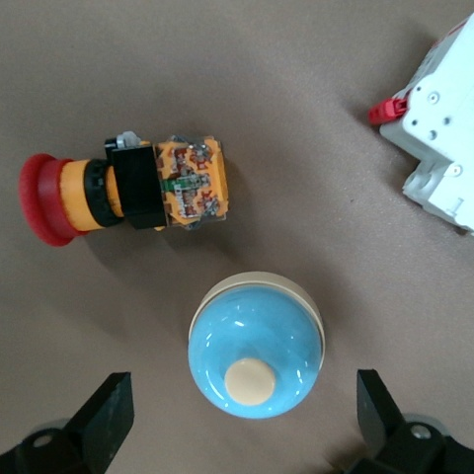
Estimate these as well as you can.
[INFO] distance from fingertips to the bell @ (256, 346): 1 inch
